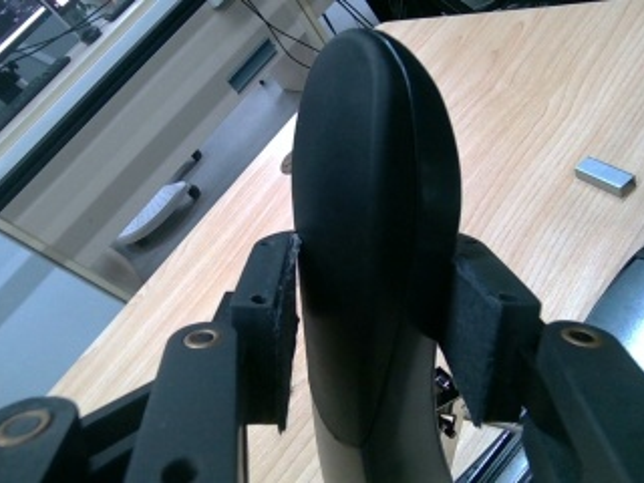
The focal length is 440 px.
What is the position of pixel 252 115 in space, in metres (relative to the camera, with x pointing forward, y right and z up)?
(2.175, -0.347, 0.628)

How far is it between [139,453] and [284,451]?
11.31 inches

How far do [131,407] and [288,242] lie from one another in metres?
0.049

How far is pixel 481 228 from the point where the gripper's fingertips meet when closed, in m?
0.239

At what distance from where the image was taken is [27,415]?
0.056 m

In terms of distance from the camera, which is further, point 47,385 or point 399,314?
point 47,385

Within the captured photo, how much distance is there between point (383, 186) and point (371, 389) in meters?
0.043

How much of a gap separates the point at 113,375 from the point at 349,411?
462mm

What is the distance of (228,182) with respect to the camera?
1914 mm

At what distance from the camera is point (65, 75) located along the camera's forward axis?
1.300 metres

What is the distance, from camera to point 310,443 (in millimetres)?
300

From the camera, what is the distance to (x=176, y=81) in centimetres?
141.0

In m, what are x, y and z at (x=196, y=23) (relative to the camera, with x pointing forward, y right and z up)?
(1.367, -0.397, 0.689)

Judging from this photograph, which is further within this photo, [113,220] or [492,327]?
[113,220]

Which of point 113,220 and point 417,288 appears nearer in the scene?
point 417,288

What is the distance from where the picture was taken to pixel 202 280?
0.490 meters

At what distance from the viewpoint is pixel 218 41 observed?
4.697 ft

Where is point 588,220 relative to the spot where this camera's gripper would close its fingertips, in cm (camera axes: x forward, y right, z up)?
(16.9, 16.4, 2.1)

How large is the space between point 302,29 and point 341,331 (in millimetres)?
1664

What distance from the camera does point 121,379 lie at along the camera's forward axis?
1.532 ft

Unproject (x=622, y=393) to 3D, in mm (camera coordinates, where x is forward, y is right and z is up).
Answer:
(57, 39, -20)

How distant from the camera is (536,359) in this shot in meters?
0.071

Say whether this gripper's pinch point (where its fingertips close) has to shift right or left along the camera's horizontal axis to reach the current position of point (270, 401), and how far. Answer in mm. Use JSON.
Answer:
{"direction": "left", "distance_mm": 18}

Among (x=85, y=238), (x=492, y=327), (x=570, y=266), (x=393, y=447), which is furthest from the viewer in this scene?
(x=85, y=238)

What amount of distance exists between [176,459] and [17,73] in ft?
6.501

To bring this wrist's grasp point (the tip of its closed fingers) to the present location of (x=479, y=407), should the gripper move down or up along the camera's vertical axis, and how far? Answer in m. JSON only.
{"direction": "down", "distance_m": 0.022}

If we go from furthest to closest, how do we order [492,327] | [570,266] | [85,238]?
[85,238], [570,266], [492,327]
